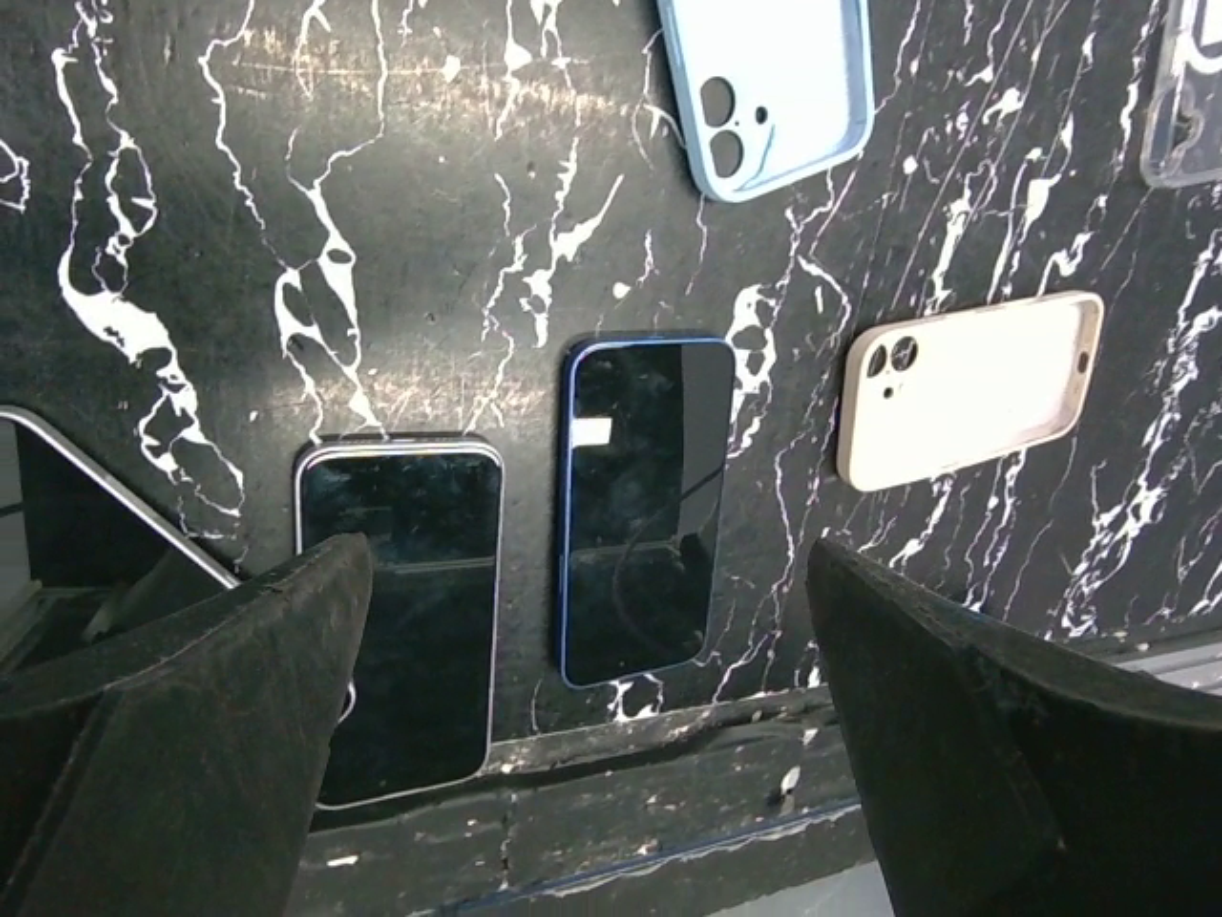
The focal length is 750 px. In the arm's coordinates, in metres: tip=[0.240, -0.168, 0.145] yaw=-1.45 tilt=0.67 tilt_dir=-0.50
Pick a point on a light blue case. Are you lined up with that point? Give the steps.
Light blue case: at (791, 58)
Spot straight below the gripper: (433, 402)
Error right in the image ≈ 0.131 m
Error up in the image ≈ 0.114 m
Image right, in the arm's axes = (cos(yaw), sin(yaw)) = (cos(-1.45), sin(-1.45)) = (0.121, -0.993)
Image up, in the arm's axes = (-sin(yaw), cos(yaw)) = (0.993, 0.121)
Move = error right · image right + error up · image up = 0.131 · (0.121, -0.993) + 0.114 · (0.993, 0.121) = (0.129, -0.116) m
Target = tip + move = (0.240, -0.168) + (0.129, -0.116) = (0.369, -0.284) m
Distance to move = √(0.129² + (-0.116)²) = 0.173 m
Lined up (within 0.02 m)? 0.173 ≥ 0.02, so no
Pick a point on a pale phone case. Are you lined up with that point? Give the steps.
Pale phone case: at (995, 381)
Spot straight below the gripper: (433, 402)
Error right in the image ≈ 0.274 m
Error up in the image ≈ -0.015 m (as if seen from straight overhead; perspective puts the point's pixel above the landing spot)
Image right, in the arm's axes = (cos(yaw), sin(yaw)) = (cos(-1.45), sin(-1.45)) = (0.121, -0.993)
Image up, in the arm's axes = (-sin(yaw), cos(yaw)) = (0.993, 0.121)
Move = error right · image right + error up · image up = 0.274 · (0.121, -0.993) + (-0.015) · (0.993, 0.121) = (0.018, -0.274) m
Target = tip + move = (0.240, -0.168) + (0.018, -0.274) = (0.258, -0.442) m
Distance to move = √(0.018² + (-0.274)²) = 0.275 m
Lined up (within 0.02 m)? 0.275 ≥ 0.02, so no
